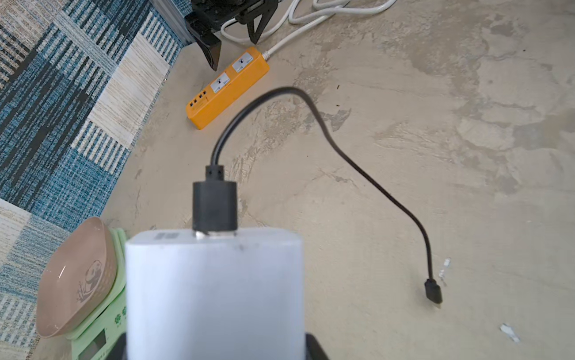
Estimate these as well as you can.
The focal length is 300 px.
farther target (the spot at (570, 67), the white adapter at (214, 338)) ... the spot at (570, 67)
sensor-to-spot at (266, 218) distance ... 358 mm
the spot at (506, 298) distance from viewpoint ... 245 mm
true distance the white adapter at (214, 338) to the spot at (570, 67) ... 366 mm
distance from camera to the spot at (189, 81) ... 626 mm
